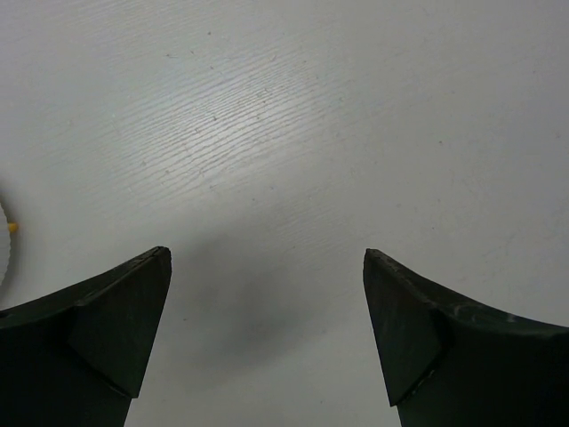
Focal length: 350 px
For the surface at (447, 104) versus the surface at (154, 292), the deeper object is the surface at (447, 104).
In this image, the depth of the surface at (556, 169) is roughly 34.6 cm.
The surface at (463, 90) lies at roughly 32.1 cm from the camera.
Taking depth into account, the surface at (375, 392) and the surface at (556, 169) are 28.6 cm apart.
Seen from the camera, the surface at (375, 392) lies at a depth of 33.5 cm.
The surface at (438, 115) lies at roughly 32.0 cm from the camera.
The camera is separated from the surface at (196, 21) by 27.7 cm.
